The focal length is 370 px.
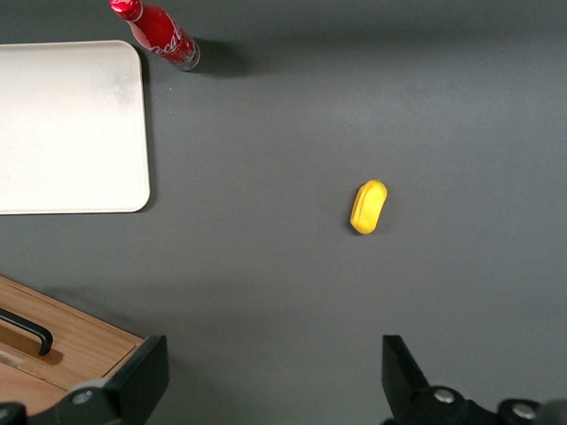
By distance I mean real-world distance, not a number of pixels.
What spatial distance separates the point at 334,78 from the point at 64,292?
575mm

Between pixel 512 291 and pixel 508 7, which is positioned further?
pixel 512 291

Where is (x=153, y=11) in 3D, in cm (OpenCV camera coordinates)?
(-15.3, -23.7, 43.3)

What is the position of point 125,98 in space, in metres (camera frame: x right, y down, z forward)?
(-0.251, -0.181, 0.584)

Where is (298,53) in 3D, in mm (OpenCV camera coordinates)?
(23, -245, 560)

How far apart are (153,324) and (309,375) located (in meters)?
0.283

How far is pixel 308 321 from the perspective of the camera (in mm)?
611

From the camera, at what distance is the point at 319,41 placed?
1.826 feet

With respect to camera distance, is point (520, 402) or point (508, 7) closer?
point (520, 402)

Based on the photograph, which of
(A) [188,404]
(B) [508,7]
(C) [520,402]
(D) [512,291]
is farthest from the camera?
(A) [188,404]

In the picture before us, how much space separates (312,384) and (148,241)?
372 millimetres

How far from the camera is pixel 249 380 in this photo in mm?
629

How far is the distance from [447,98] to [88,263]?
0.644m

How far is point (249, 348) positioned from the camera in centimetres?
62.3

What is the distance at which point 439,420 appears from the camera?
0.083 meters

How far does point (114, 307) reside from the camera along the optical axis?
62.8cm

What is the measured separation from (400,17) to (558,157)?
0.331m

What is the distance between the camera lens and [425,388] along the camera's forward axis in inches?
3.91

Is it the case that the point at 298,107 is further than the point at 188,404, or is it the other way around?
the point at 188,404

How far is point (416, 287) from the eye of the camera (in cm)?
59.3

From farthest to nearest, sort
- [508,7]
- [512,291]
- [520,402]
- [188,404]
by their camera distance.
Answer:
[188,404] > [512,291] > [508,7] > [520,402]

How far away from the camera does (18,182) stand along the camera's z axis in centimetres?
61.1

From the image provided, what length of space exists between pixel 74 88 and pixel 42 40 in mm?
87
